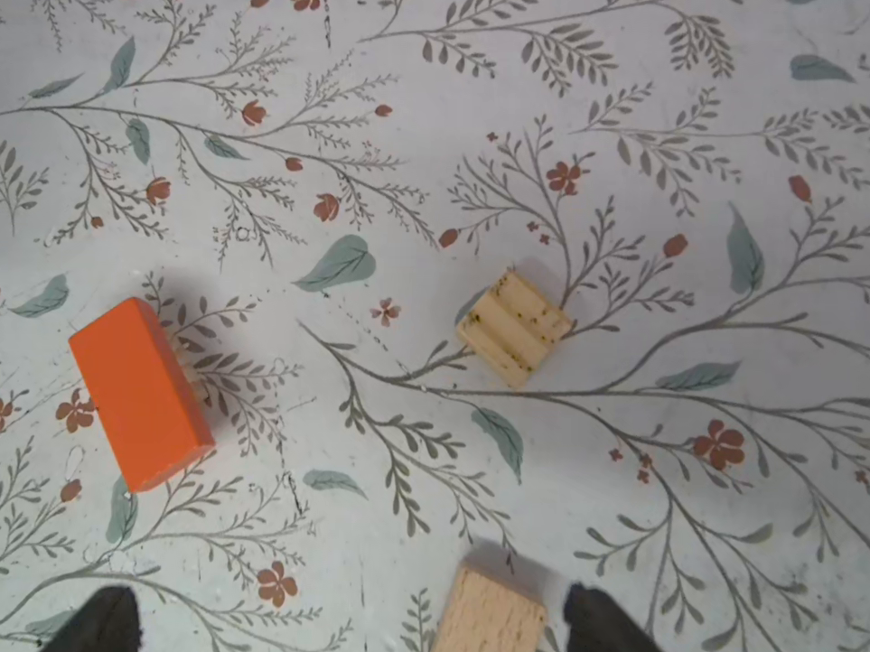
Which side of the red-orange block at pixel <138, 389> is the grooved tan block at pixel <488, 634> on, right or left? Right.
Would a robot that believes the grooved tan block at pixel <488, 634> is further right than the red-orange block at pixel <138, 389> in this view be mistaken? No.
